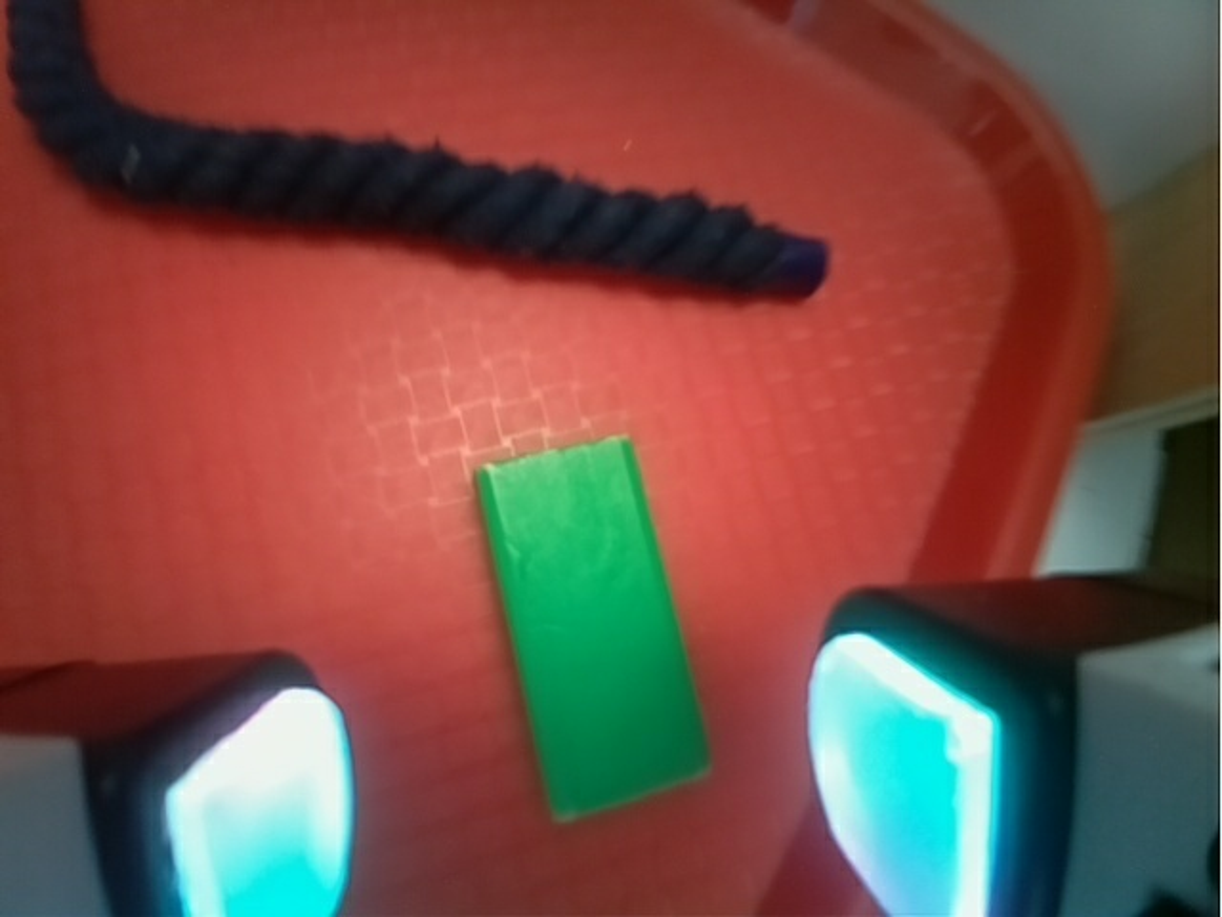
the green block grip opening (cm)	2.9
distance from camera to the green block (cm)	10.7
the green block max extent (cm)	6.0
